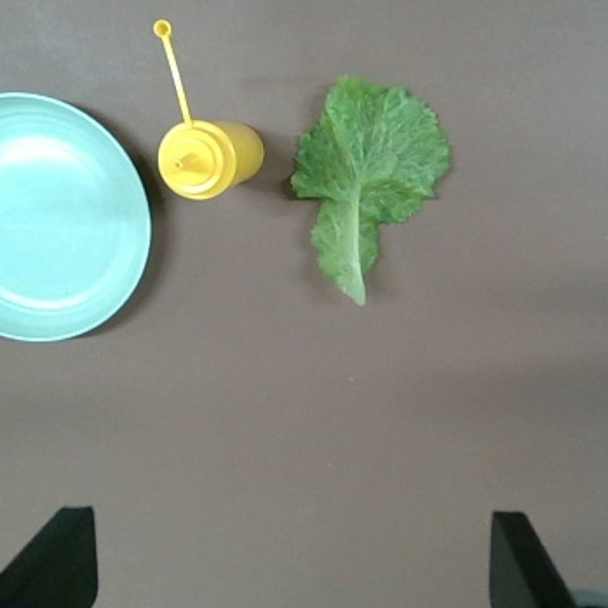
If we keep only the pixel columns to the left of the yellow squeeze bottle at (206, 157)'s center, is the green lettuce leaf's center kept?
No.

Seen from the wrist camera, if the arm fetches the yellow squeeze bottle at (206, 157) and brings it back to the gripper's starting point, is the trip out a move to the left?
Yes.

